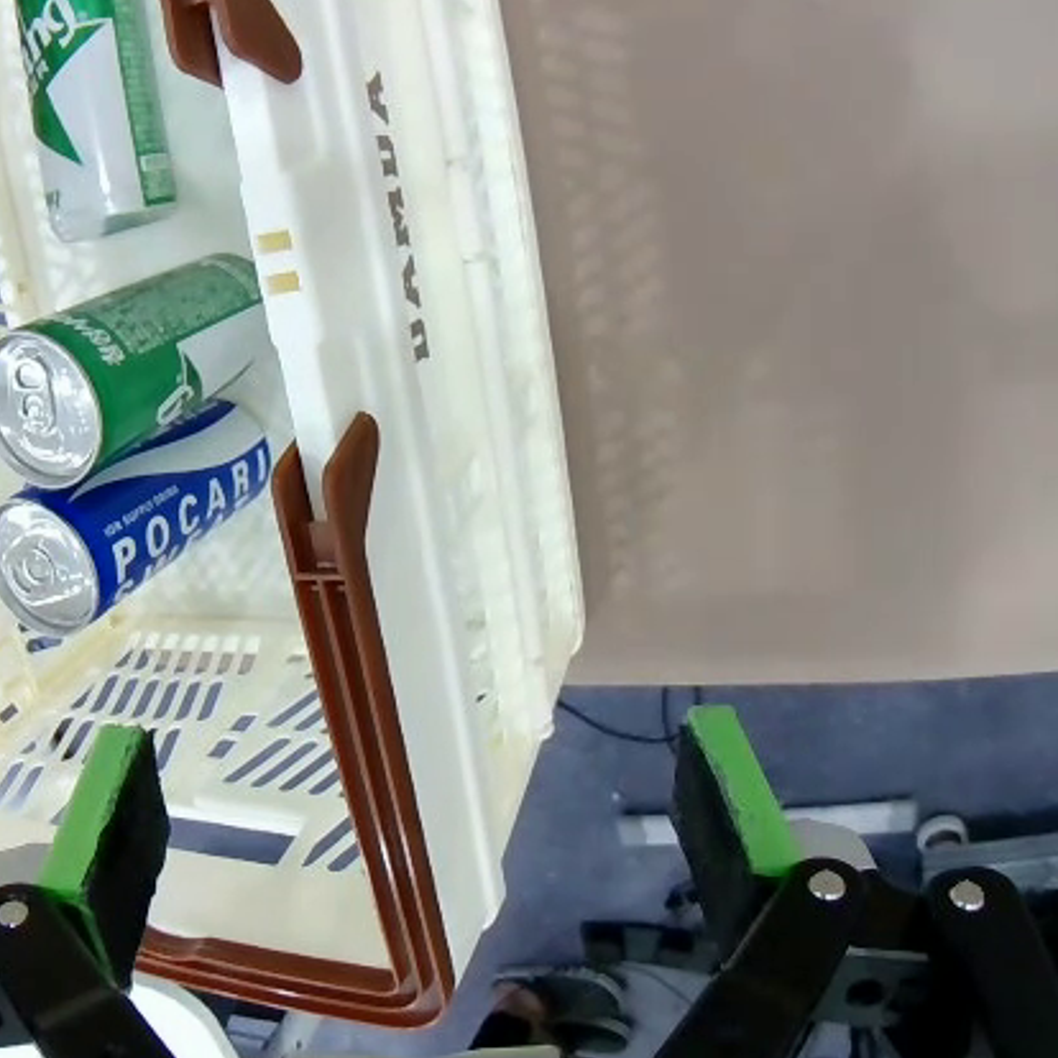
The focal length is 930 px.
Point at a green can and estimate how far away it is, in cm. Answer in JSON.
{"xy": [100, 376], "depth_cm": 26.9}
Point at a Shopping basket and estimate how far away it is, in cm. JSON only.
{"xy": [346, 670], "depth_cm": 18.0}
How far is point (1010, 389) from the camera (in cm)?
29.8
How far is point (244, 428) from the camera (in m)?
0.381
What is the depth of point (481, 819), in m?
0.227
